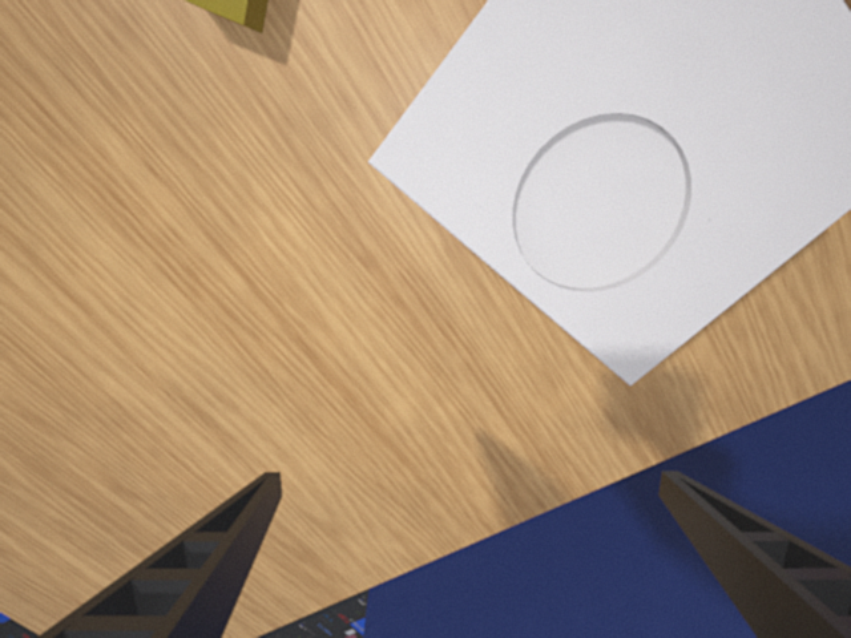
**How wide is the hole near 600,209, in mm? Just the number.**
54

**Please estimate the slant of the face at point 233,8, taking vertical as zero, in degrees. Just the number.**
90

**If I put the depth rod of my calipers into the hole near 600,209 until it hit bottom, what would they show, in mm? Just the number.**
4

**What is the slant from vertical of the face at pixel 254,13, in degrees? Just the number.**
0

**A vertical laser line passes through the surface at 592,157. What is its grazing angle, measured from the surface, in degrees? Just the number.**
90

